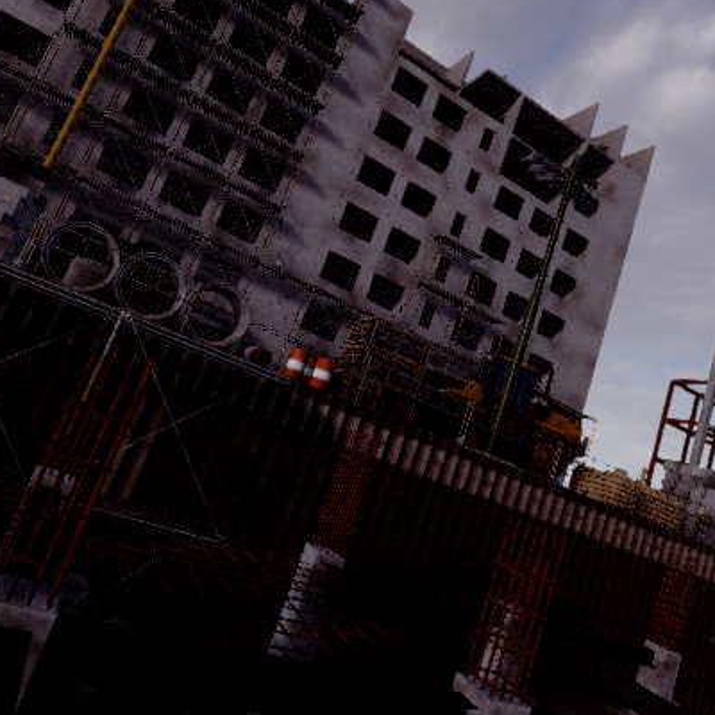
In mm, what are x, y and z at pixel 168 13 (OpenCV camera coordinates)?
(-11831, -21620, 34680)

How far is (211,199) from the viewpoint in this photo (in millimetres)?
37636

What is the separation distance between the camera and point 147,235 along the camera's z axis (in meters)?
40.8

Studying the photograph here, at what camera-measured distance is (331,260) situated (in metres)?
45.2

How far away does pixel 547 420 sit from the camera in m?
22.9

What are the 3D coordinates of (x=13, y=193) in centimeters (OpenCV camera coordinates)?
(-935, -448, 1517)

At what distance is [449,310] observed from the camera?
4574 centimetres

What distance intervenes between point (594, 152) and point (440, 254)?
2073cm

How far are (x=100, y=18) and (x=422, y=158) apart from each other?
26.3 metres

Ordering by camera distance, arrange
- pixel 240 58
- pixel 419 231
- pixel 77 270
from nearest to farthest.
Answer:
pixel 77 270 → pixel 240 58 → pixel 419 231

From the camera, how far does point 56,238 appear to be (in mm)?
13520

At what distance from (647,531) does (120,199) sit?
32814mm

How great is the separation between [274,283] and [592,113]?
35.5 m

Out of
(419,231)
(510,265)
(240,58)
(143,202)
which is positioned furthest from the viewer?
(510,265)

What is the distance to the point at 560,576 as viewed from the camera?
1924 centimetres

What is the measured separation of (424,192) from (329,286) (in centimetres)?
1225

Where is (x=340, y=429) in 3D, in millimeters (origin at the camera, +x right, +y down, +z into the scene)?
(-483, 1942, 15804)

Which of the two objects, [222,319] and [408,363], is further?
[222,319]

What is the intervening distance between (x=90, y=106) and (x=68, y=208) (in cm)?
613

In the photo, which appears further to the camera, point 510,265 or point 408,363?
point 510,265

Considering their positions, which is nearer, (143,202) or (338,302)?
(143,202)

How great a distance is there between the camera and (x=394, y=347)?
57.6ft

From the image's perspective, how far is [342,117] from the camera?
41.7 meters
